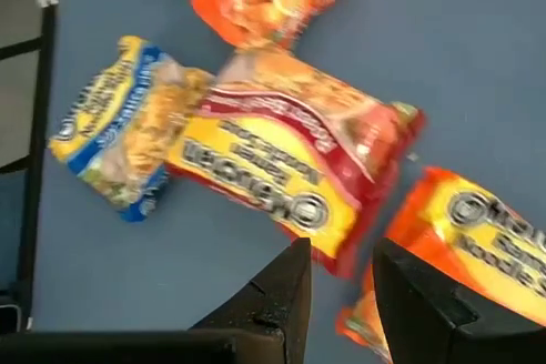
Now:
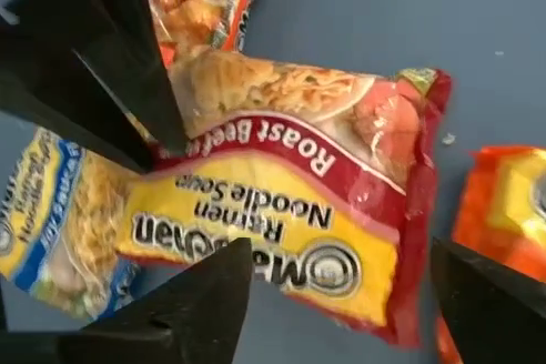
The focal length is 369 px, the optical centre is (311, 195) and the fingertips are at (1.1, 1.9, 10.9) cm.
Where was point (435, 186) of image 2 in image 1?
[394, 184]
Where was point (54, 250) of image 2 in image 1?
[109, 149]
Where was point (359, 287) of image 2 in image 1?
[323, 230]
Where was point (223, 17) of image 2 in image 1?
[285, 22]
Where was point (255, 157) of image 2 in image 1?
[283, 126]
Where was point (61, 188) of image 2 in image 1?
[127, 105]
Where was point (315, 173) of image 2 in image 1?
[320, 150]
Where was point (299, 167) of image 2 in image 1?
[310, 142]
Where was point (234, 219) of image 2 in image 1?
[257, 161]
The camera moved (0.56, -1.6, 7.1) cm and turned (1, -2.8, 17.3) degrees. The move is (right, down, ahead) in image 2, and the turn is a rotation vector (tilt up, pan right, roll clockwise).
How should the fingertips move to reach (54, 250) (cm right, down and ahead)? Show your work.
Same point in image 1: (109, 149)
Lens distortion: small
Corrected for the turn = (109, 149) rotated by (-1, 2.8, -17.3) degrees = (128, 214)
Shift in x = 128 - 54 = 74 px
Pixels from centre = 128 - 311 = -183 px
Depth = (focal length * move right - pixels from centre * move ahead) / shift = (369 * 0.56 - (-183) * 7.1) / 74 = (206.64 - (-1299.3)) / 74 = 1505.94 / 74 = 20.4 cm
Right of the camera ≈ -14.4 cm
Down from the camera ≈ 3.1 cm
Offset = (right, down, depth) - fingertips = (-14.4, 3.1, 20.4) - (1.1, 1.9, 10.9) = (-15.5, 1.2, 9.5) cm
Between the fingers? no
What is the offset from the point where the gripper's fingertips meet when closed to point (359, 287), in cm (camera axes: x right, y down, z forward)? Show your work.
Same point in image 1: (323, 230)
Lens distortion: small
Corrected for the turn = (323, 230) rotated by (-1, 2.8, -17.3) degrees = (352, 229)
Shift in y = 229 - 287 = -58 px
Pixels from centre = 229 - 195 = 34 px
Depth = (focal length * move down - pixels from centre * move ahead) / shift = (369 * (-1.6) - 34 * 7.1) / (-58) = (-590.4 - 241.4) / (-58) = -831.8 / (-58) = 14.3 cm
Right of the camera = (x - centre x) * depth / focal length = (359 - 311) * 14.3 / 369 = 1.9 cm
Down from the camera = (y - centre y) * depth / focal length = (287 - 195) * 14.3 / 369 = 3.6 cm
Offset = (right, down, depth) - fingertips = (1.9, 3.6, 14.3) - (1.1, 1.9, 10.9) = (0.8, 1.7, 3.4) cm
Between the fingers? no
